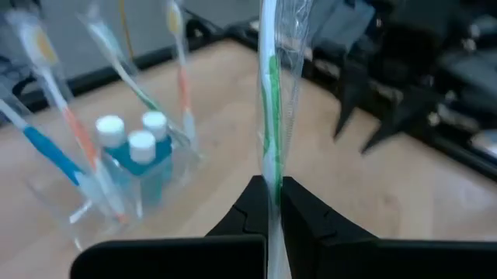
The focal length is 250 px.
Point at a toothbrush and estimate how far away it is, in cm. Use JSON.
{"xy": [35, 41], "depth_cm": 19.0}
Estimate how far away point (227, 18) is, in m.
2.811
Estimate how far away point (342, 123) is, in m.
0.248
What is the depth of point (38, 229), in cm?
23.9
